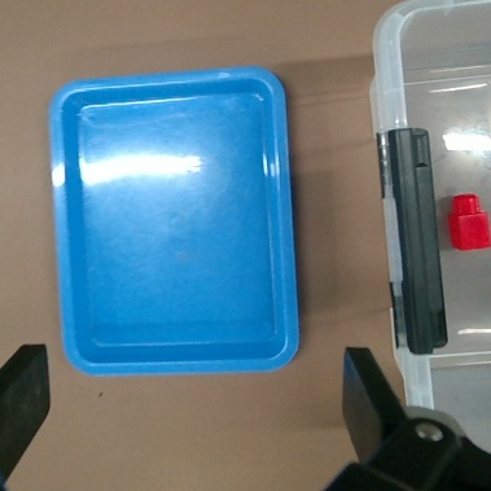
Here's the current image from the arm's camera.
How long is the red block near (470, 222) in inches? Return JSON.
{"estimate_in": 2.3}
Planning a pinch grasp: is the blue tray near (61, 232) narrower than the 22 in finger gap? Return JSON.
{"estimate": true}
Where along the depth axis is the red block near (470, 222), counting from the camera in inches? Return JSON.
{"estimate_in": 20.5}
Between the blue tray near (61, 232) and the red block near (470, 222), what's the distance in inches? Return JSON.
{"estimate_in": 17.5}
